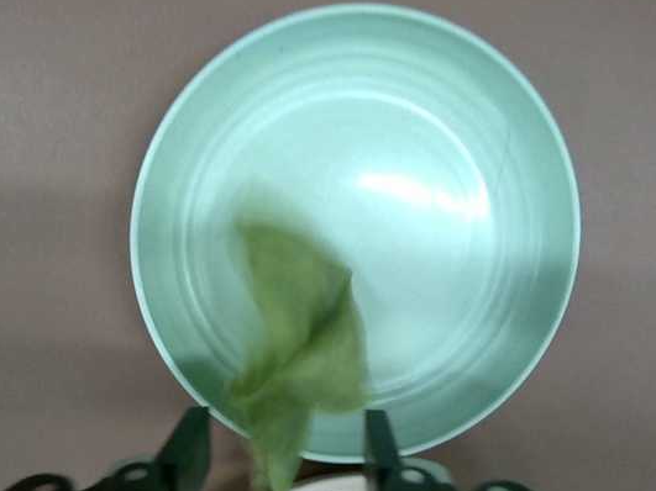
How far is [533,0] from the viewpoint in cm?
22.8

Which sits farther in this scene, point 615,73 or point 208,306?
point 615,73

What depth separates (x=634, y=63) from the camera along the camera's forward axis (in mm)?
240

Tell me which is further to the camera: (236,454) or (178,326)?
(236,454)

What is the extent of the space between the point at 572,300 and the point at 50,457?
26.4cm

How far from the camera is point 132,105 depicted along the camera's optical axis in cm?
20.4

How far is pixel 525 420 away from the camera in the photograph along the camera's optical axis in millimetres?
247

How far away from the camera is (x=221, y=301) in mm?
211

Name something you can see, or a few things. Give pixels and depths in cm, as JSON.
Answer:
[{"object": "lettuce", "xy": [295, 350], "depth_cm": 20.2}, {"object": "mint plate", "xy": [534, 151], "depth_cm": 21.5}]

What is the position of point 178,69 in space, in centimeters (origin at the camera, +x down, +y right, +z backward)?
(-7.5, -6.4, -20.5)

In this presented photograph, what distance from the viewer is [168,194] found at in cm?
19.8

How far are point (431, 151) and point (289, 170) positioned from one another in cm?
6.6

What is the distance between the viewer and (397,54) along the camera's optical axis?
20.6cm

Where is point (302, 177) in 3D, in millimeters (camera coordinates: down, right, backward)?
(-30, -12, -213)

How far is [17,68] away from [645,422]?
0.351 m

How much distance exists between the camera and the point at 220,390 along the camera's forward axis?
0.199 m

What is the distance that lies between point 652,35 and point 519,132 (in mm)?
94
